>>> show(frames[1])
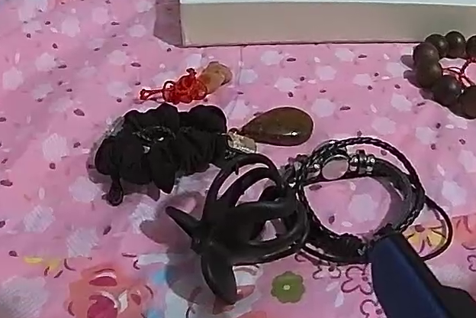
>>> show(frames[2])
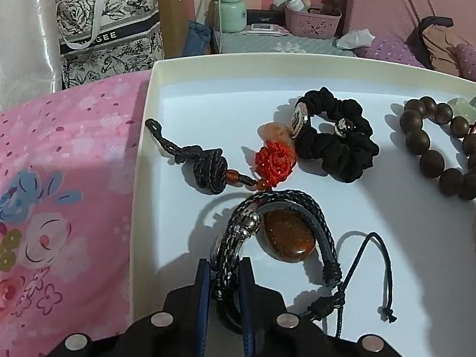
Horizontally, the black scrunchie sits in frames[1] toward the left.
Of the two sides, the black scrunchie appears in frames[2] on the right.
